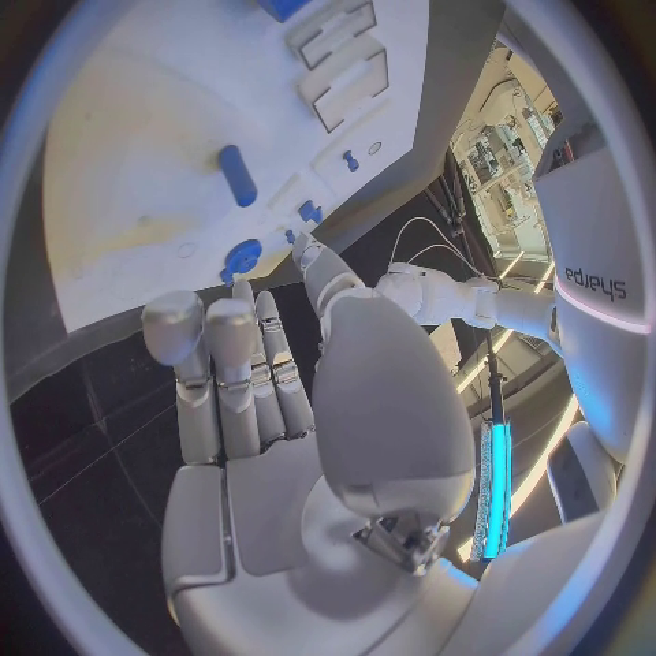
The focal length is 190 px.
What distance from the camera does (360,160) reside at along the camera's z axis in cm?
21.8

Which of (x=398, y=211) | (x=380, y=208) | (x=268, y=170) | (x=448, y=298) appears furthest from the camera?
(x=398, y=211)

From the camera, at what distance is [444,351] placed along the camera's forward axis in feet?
3.490

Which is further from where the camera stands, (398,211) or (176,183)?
(398,211)

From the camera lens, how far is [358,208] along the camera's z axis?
42.4 cm

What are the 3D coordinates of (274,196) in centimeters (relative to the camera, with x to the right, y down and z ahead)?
(-5.7, -12.5, 19.6)

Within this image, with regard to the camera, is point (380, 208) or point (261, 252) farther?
point (380, 208)

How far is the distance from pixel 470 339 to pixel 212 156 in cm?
149.9

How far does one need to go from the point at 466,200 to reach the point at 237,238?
1.681 metres

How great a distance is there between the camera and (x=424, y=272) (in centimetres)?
36.6

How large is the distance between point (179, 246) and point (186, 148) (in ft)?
0.326

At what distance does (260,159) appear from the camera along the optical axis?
13.5 cm

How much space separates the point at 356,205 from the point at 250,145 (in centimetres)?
33.6

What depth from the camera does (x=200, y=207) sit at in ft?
0.438

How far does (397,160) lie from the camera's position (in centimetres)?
28.1

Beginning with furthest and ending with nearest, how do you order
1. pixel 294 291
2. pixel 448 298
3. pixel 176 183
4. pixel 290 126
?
pixel 294 291 → pixel 448 298 → pixel 290 126 → pixel 176 183

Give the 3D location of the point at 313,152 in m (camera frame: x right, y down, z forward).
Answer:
(-0.009, -0.149, 0.164)

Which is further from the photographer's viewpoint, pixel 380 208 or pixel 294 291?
pixel 294 291

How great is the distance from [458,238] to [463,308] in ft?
1.254

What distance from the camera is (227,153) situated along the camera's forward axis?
101mm

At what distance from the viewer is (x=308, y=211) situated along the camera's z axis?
0.810 feet

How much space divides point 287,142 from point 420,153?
12.91 inches

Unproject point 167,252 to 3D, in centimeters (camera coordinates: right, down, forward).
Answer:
(-15.9, -6.2, 14.6)
